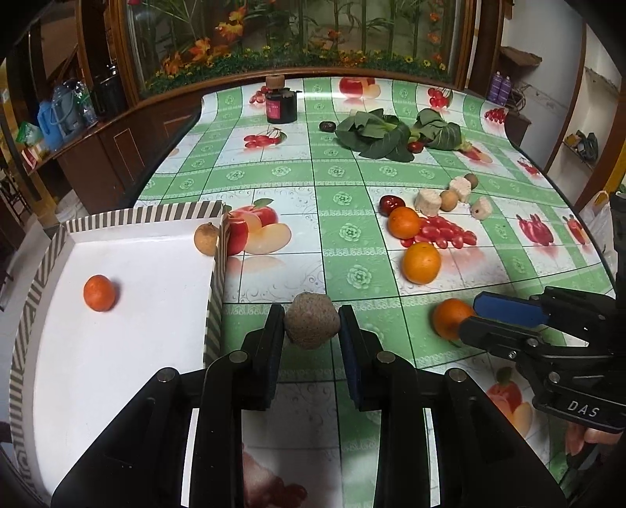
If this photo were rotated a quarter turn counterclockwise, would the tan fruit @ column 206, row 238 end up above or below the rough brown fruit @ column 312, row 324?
below
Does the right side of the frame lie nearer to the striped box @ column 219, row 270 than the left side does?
no
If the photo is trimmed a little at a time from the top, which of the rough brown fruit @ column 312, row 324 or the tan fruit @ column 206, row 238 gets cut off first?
the tan fruit
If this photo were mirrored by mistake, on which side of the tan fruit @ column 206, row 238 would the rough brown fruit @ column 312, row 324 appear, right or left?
left
